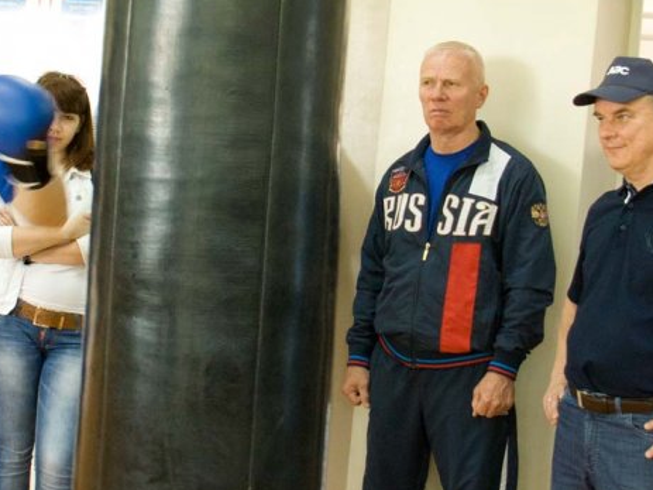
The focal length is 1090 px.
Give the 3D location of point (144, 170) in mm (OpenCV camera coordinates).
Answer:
(-246, -101, 1465)

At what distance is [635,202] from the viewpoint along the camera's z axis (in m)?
2.39

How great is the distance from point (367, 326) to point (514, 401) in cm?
44

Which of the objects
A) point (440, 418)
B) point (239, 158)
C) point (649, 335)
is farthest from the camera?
point (440, 418)

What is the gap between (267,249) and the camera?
1.46 meters

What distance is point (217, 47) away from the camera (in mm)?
1430

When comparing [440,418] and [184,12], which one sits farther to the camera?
[440,418]

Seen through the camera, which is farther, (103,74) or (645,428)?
(645,428)

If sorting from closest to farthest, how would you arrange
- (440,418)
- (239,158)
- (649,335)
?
(239,158) < (649,335) < (440,418)

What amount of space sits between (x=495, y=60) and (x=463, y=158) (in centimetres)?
34

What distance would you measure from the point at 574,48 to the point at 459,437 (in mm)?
1089

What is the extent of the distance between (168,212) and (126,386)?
0.81 ft

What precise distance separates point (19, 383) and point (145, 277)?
1706 mm

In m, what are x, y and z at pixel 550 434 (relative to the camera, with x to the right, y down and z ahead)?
(0.61, 0.51, 3.05)

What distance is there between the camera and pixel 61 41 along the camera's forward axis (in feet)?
11.5

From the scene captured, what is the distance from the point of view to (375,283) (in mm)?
3039

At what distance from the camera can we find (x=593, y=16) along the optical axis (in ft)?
9.82

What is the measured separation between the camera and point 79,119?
9.84 ft

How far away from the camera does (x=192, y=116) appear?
1438 mm

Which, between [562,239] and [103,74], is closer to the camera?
[103,74]

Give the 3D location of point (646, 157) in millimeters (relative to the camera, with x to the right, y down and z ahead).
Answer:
(683, -188, 2382)

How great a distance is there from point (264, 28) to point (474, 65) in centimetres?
154

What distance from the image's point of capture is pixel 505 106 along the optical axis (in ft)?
10.1
